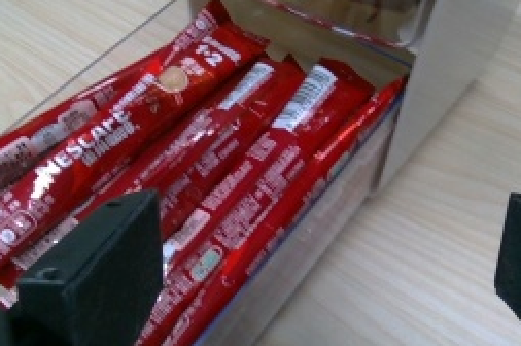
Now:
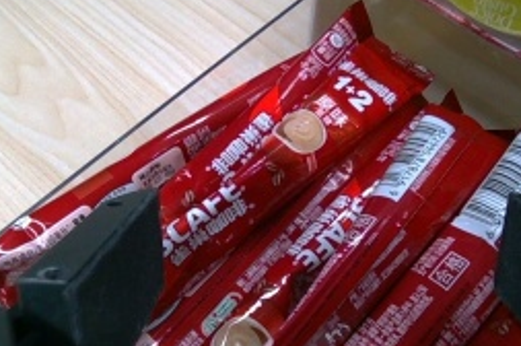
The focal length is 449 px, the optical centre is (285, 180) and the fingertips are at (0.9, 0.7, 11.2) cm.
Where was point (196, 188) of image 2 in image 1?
[99, 118]
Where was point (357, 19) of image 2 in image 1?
[215, 10]
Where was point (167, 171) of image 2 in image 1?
[83, 117]
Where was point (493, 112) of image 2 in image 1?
[309, 60]
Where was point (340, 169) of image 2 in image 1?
[204, 105]
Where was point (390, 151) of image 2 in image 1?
[234, 87]
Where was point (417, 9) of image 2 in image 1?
[258, 4]
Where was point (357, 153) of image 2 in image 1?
[215, 93]
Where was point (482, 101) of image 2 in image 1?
[301, 54]
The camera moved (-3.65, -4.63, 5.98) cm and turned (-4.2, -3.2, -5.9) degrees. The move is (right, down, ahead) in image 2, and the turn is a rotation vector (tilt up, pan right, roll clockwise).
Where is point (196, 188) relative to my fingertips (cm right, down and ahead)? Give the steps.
Match in image 1: (99, 118)
Lens distortion: small
With the camera's turn undone = (99, 118) rotated by (4.2, 3.2, 5.9) degrees = (134, 68)
Disparity in y = 68 - 188 = -120 px
Pixels from centre = 68 - 180 = -112 px
Depth = (focal length · move down - pixels from centre · move ahead) / disparity = (449 · (-4.63) - (-112) · 5.98) / (-120) = (-2078.87 - (-669.76)) / (-120) = -1409.11 / (-120) = 11.7 cm
Right of the camera = (x - centre x) · depth / focal length = (196 - 285) · 11.7 / 449 = -2.3 cm
Down from the camera = (y - centre y) · depth / focal length = (188 - 180) · 11.7 / 449 = 0.2 cm
From the fingertips = (right, down, depth) - fingertips = (-2.3, 0.2, 11.7) - (0.9, 0.7, 11.2) = (-3.2, -0.5, 0.5) cm
Between the fingers? maybe
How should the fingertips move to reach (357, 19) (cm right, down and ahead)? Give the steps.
Match in image 1: (215, 10)
Lens distortion: small
With the camera's turn undone = (215, 10) rotated by (4.2, 3.2, 5.9) degrees = (259, -33)
Disparity in x = 259 - 357 = -98 px
Pixels from centre = 259 - 285 = -26 px
Depth = (focal length · move right - pixels from centre · move ahead) / disparity = (449 · (-3.65) - (-26) · 5.98) / (-98) = (-1638.85 - (-155.48)) / (-98) = -1483.37 / (-98) = 15.1 cm
Right of the camera = (x - centre x) · depth / focal length = (357 - 285) · 15.1 / 449 = 2.4 cm
Down from the camera = (y - centre y) · depth / focal length = (19 - 180) · 15.1 / 449 = -5.4 cm
From the fingertips = (right, down, depth) - fingertips = (2.4, -5.4, 15.1) - (0.9, 0.7, 11.2) = (1.5, -6.1, 3.9) cm
Between the fingers? no
